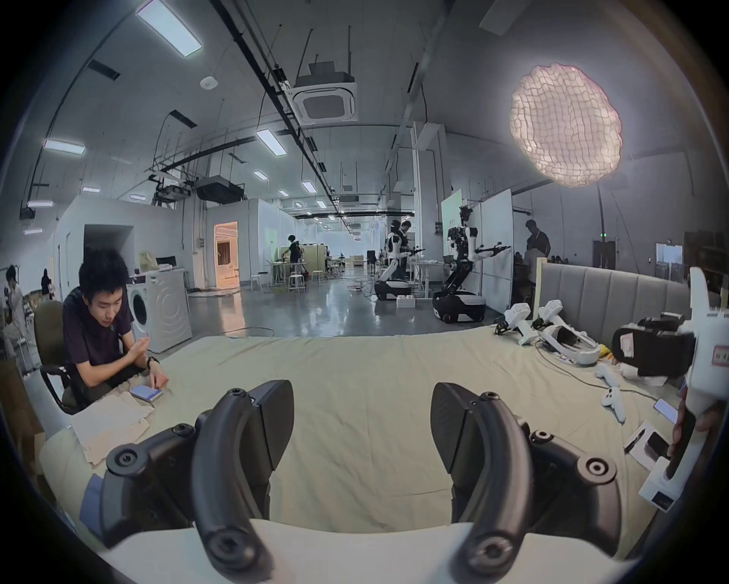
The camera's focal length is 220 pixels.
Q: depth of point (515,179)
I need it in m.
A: About 5.994 metres.
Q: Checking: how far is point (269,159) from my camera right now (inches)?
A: About 219.7 inches.
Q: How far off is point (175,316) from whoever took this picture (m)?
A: About 1.781 metres.
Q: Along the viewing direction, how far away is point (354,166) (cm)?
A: About 677.7 centimetres.
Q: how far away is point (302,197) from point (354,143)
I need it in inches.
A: About 104.9 inches.
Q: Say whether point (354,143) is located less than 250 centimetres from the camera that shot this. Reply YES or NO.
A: NO.
